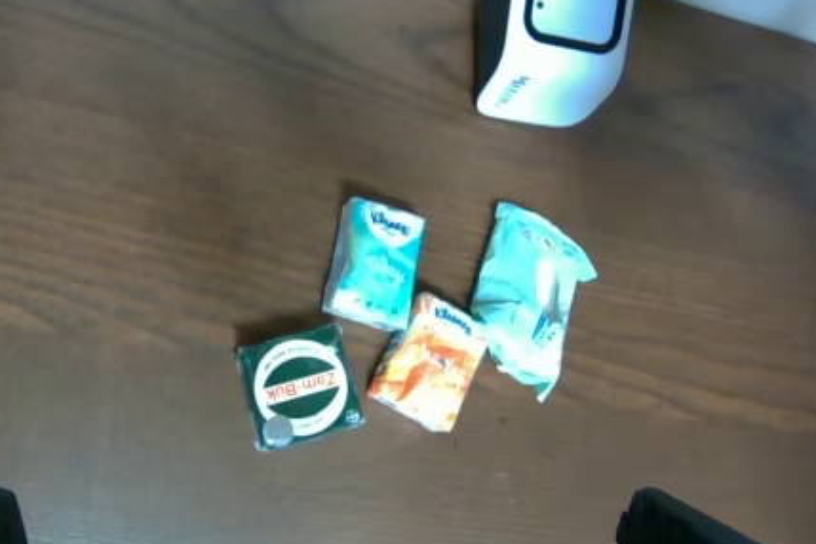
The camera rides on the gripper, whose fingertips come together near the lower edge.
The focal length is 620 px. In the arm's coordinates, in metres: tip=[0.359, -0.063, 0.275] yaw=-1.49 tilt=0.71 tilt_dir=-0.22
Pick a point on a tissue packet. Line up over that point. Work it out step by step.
Tissue packet: pixel (533, 269)
Spot straight below the gripper: (196, 466)
Error right in the image ~ 0.206 m
Error up in the image ~ 0.125 m
Image right, in the arm's axes = (cos(yaw), sin(yaw)) = (cos(-1.49), sin(-1.49)) = (0.081, -0.997)
Image up, in the arm's axes = (-sin(yaw), cos(yaw)) = (0.997, 0.081)
Move = error right * image right + error up * image up = 0.206 * (0.081, -0.997) + 0.125 * (0.997, 0.081) = (0.141, -0.195) m
Target = tip + move = (0.359, -0.063) + (0.141, -0.195) = (0.500, -0.258) m
Length of the move = sqrt(0.141**2 + (-0.195)**2) = 0.241 m
Already lined up (within 0.02 m)? 0.241 >= 0.02, so no
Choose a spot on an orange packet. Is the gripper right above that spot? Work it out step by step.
Orange packet: pixel (432, 356)
Spot straight below the gripper: (196, 466)
Error right in the image ~ 0.136 m
Error up in the image ~ 0.065 m
Image right, in the arm's axes = (cos(yaw), sin(yaw)) = (cos(-1.49), sin(-1.49)) = (0.081, -0.997)
Image up, in the arm's axes = (-sin(yaw), cos(yaw)) = (0.997, 0.081)
Move = error right * image right + error up * image up = 0.136 * (0.081, -0.997) + 0.065 * (0.997, 0.081) = (0.076, -0.130) m
Target = tip + move = (0.359, -0.063) + (0.076, -0.130) = (0.435, -0.193) m
Length of the move = sqrt(0.076**2 + (-0.130)**2) = 0.151 m
Lined up (within 0.02 m)? 0.151 >= 0.02, so no
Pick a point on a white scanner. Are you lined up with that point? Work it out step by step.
White scanner: pixel (554, 4)
Spot straight below the gripper: (196, 466)
Error right in the image ~ 0.209 m
Error up in the image ~ 0.293 m
Image right, in the arm's axes = (cos(yaw), sin(yaw)) = (cos(-1.49), sin(-1.49)) = (0.081, -0.997)
Image up, in the arm's axes = (-sin(yaw), cos(yaw)) = (0.997, 0.081)
Move = error right * image right + error up * image up = 0.209 * (0.081, -0.997) + 0.293 * (0.997, 0.081) = (0.309, -0.185) m
Target = tip + move = (0.359, -0.063) + (0.309, -0.185) = (0.668, -0.248) m
Length of the move = sqrt(0.309**2 + (-0.185)**2) = 0.360 m
Lined up (within 0.02 m)? 0.360 >= 0.02, so no
